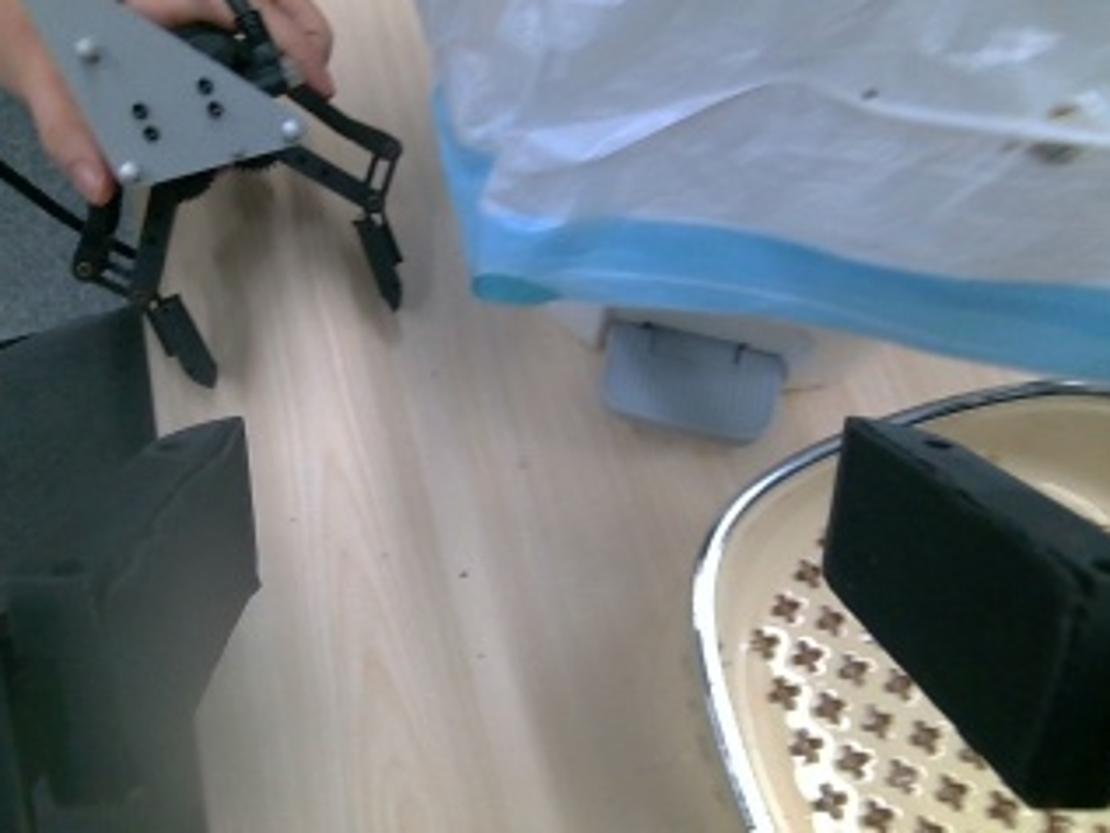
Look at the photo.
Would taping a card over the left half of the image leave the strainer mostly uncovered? Yes.
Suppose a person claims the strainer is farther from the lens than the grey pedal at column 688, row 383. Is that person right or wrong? Wrong.
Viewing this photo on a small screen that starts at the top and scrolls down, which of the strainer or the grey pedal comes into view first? The grey pedal.
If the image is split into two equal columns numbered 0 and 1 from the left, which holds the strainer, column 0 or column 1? Column 1.
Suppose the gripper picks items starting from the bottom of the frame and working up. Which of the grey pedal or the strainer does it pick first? The strainer.
